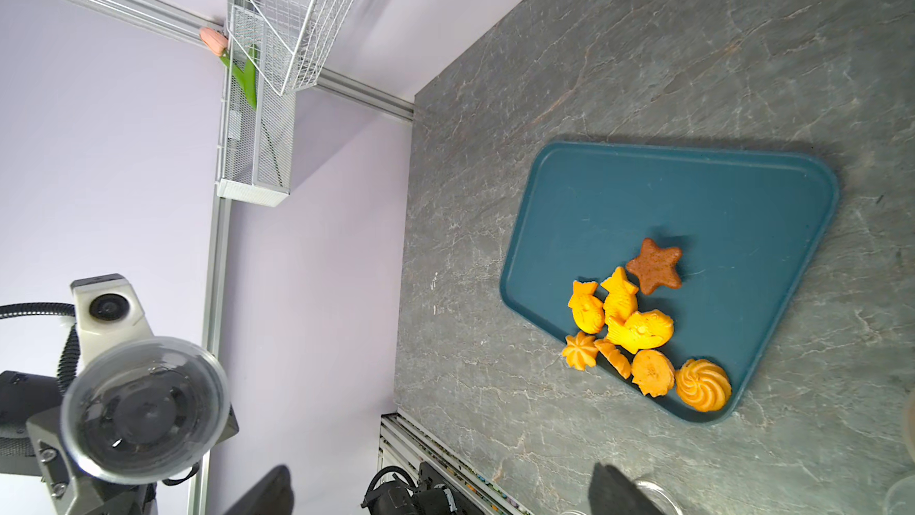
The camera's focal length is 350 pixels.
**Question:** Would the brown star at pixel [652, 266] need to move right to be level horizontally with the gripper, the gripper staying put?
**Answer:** no

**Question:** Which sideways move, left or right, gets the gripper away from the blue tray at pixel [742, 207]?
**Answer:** left

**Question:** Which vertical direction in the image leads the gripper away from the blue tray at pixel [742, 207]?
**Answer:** down

